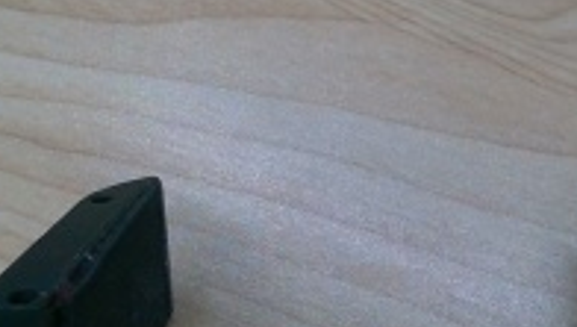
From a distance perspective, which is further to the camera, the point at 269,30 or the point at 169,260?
the point at 269,30

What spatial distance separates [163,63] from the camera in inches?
5.10

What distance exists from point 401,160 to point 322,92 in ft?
0.07

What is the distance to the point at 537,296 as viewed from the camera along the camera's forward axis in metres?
0.10

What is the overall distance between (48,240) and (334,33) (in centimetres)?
7.5

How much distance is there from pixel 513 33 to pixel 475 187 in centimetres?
3.7

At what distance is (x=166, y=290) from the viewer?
0.334ft

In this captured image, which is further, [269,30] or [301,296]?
[269,30]

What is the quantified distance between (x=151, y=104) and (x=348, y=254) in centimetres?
4.8

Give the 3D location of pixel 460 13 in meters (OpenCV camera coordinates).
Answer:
(0.036, -0.031, 0.131)

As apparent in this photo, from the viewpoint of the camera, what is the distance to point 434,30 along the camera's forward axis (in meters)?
0.13

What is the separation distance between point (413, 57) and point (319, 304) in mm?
53

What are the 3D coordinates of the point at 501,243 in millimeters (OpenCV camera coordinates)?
(36, 13, 104)

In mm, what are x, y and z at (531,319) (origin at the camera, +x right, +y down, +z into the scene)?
(39, 25, 98)

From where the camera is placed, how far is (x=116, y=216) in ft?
0.26

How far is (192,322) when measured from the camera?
0.335 ft

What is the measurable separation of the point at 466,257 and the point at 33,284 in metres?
0.07

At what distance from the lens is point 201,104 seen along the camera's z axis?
0.406 feet

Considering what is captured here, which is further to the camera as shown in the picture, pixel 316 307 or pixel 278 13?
pixel 278 13

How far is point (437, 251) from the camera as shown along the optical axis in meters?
0.10

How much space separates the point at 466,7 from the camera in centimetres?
13.1
